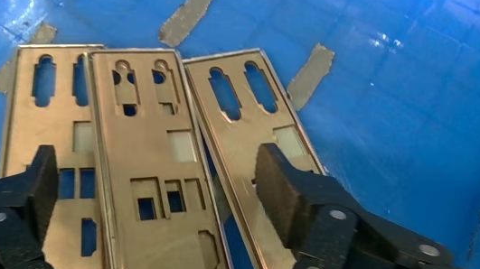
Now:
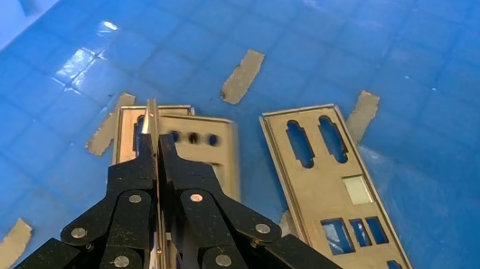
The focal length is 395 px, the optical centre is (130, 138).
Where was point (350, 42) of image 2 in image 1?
out of view
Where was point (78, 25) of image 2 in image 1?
out of view
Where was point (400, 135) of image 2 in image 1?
[353, 94]
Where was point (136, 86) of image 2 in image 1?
[61, 17]
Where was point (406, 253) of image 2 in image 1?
hidden
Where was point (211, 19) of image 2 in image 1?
out of view
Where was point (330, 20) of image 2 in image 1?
out of view
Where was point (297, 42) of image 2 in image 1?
out of view
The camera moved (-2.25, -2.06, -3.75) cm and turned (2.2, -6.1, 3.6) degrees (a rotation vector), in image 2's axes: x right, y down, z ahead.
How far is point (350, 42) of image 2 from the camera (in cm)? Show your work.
Match in image 1: out of view, so can't triangulate
Estimated depth: about 25.8 cm
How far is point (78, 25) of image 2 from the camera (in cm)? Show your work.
Match in image 1: out of view, so can't triangulate
Estimated depth: about 28.5 cm
